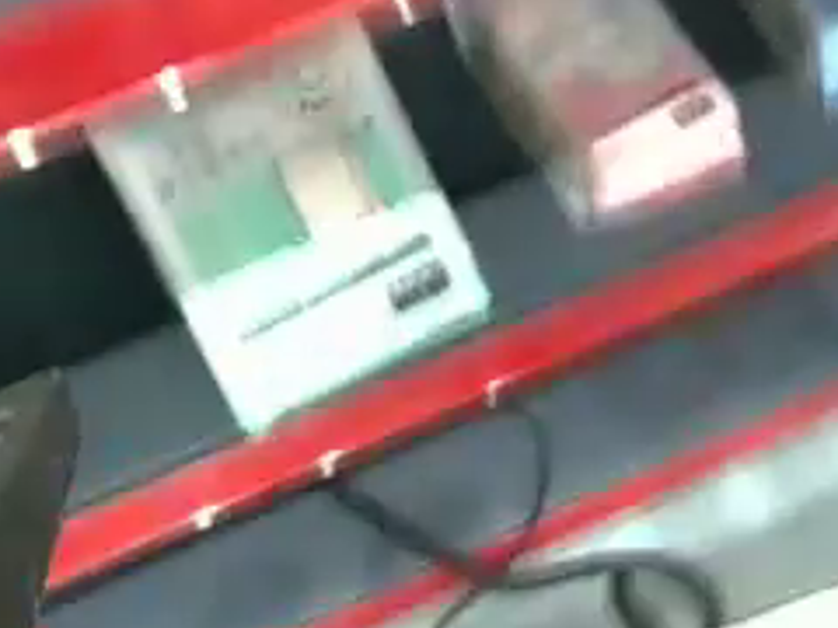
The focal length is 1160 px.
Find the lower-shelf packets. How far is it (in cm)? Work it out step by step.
Location: (302, 221)
Endpoints: (169, 283), (424, 154)
Apparent span = sqrt((424 - 169)^2 + (283 - 154)^2) = 286 px
Real span ≈ 16.9 cm
Depth = focal length * real span / apparent span = 1160 * 16.9 / 286 = 68.5 cm
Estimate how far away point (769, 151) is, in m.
0.79
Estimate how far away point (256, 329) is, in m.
0.68
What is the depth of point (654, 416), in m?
1.14
